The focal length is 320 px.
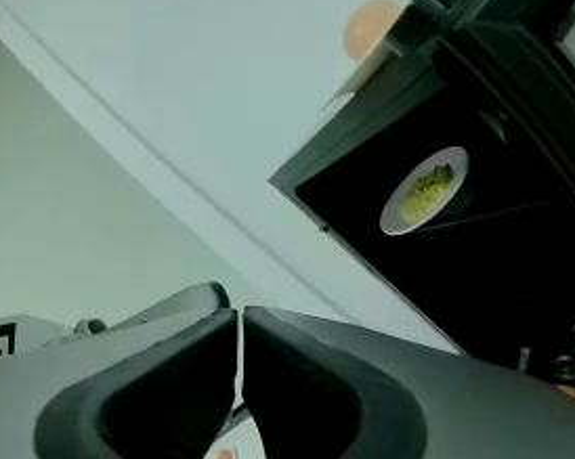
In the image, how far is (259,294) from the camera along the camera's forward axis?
3.359 ft

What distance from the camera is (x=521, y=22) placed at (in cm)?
8.3

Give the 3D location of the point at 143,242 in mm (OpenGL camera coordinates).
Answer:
(-480, -56, -1016)

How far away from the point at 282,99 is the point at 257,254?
44.0cm

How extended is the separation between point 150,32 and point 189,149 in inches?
15.16

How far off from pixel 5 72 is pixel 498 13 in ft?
5.219

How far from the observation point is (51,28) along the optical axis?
0.755 m

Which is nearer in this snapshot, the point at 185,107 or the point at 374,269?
the point at 374,269

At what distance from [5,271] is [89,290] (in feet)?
1.551

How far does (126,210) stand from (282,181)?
2.520ft

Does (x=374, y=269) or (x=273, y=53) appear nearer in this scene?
(x=374, y=269)

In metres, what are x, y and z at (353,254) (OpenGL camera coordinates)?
(0.099, -0.039, -0.485)

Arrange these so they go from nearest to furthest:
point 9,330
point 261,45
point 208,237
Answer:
point 9,330 → point 261,45 → point 208,237

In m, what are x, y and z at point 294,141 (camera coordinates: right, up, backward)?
(0.022, 0.233, -0.827)

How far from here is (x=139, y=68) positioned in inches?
30.93

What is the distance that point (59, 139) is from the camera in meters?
0.953

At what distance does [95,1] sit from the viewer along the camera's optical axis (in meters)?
0.730

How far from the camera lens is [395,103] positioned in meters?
0.209

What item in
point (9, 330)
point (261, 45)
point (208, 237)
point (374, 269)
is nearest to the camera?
point (9, 330)

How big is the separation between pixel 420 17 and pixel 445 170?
1.066ft

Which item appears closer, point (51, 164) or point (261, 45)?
point (261, 45)

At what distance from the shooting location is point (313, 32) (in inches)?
29.38

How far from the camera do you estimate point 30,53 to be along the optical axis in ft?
2.539
